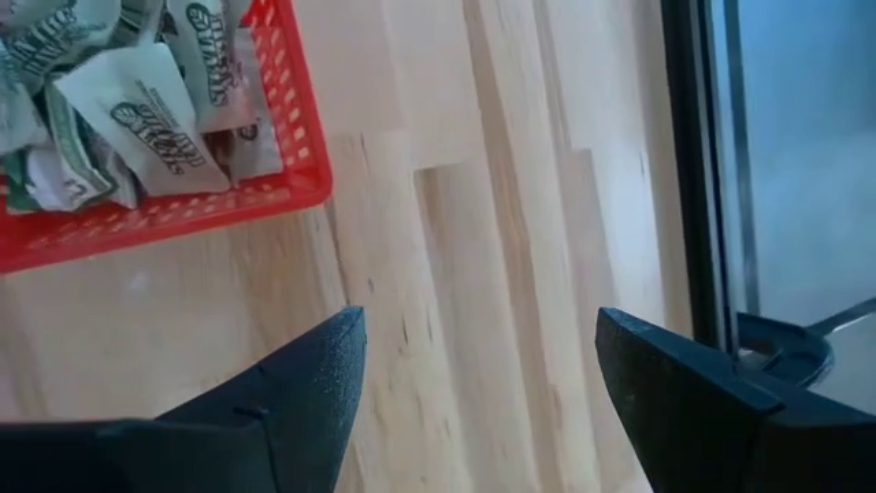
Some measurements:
Query: lateral delta fingertips to the red basket at (x=47, y=238)
In mm, please.
Result: 141 millimetres left
Query: In the left-right direction, how far is the packet at (x=138, y=111) from the fingers in mm?
Result: 116 millimetres left
Query: How far is it, along the gripper's heading, from the fingertips to the red basket at (x=47, y=238) in mm?
Result: 40 millimetres
Query: Along the gripper's axis, how far is the packet at (x=138, y=111) ahead of the jaws in mm?
Result: 61 millimetres
